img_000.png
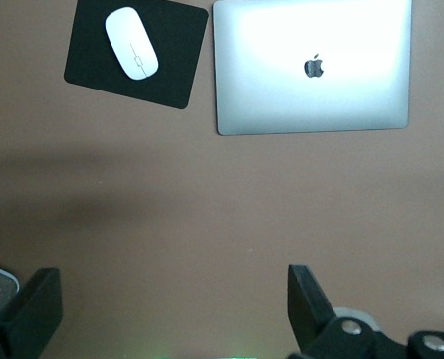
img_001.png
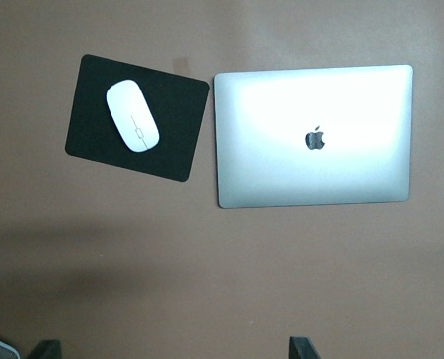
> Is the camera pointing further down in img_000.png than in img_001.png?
yes
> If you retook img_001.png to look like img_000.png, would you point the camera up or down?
down
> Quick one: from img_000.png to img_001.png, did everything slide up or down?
down
